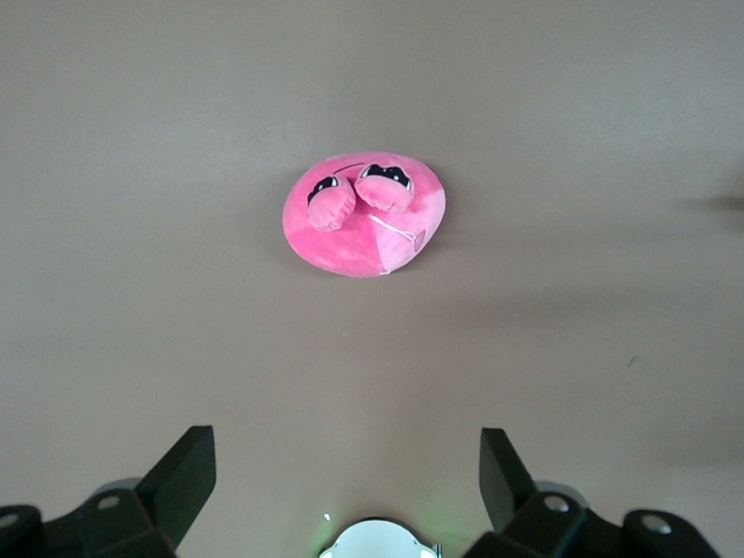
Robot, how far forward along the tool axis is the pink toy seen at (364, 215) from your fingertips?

~314 mm

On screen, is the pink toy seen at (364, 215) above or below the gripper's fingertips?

above

